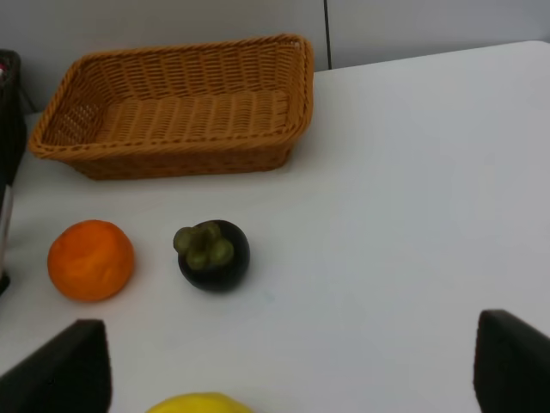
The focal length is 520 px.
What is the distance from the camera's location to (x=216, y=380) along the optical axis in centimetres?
40.2

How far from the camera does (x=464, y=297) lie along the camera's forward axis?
0.423 metres

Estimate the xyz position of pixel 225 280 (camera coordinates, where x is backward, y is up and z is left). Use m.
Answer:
(-0.429, -0.060, 0.042)

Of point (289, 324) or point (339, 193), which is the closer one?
point (289, 324)

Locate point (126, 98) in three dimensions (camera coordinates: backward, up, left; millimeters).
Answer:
(-689, 142, 197)

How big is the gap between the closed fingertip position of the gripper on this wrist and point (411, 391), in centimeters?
29.2

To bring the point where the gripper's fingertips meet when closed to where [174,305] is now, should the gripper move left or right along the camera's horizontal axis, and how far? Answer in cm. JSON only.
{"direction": "left", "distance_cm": 9.1}

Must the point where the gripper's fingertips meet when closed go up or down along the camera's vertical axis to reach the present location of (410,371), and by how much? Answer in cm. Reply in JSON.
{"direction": "down", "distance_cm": 9.1}

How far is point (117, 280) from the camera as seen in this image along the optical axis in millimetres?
453

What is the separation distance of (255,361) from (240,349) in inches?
0.66

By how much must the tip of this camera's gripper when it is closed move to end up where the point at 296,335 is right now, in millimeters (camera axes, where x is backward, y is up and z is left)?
(-298, -73, -13)

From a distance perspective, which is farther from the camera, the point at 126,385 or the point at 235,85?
the point at 235,85

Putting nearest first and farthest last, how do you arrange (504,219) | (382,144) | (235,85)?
(504,219), (382,144), (235,85)

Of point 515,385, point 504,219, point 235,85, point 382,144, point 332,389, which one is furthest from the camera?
point 235,85

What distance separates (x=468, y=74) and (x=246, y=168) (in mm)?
294

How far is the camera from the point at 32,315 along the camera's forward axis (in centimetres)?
46.9

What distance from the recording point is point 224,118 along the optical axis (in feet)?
2.095

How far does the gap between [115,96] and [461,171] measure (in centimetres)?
44.0

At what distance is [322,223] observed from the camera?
49.6 cm

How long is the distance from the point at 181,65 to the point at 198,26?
0.062 metres

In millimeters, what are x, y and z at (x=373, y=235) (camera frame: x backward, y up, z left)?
(-478, -26, -88)

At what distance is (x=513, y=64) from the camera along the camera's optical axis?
0.628 m

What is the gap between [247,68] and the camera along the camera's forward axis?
65.5 cm

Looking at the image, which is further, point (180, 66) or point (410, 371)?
point (180, 66)

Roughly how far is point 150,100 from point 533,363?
0.650m

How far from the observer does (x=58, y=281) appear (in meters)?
0.439

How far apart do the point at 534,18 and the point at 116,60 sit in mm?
529
